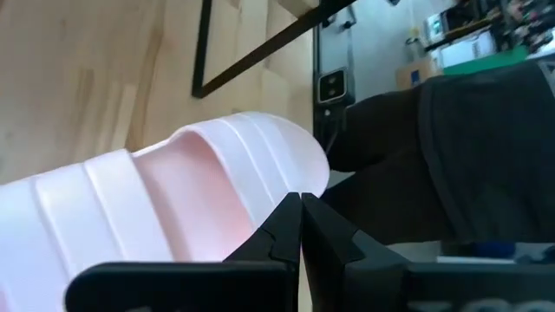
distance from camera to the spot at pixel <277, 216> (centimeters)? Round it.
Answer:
The camera sees the spot at pixel <277, 216> at a depth of 8 cm.
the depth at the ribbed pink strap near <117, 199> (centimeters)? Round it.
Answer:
From the viewpoint of this photo, the ribbed pink strap near <117, 199> is 16 cm away.
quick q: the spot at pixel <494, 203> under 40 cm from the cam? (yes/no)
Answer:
no
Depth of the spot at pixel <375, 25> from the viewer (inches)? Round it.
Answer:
The camera is separated from the spot at pixel <375, 25> by 122 in.
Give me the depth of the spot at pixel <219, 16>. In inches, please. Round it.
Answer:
The depth of the spot at pixel <219, 16> is 13 in.
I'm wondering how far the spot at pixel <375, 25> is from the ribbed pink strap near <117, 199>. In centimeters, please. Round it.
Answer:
The spot at pixel <375, 25> lies at a distance from the ribbed pink strap near <117, 199> of about 349 cm.
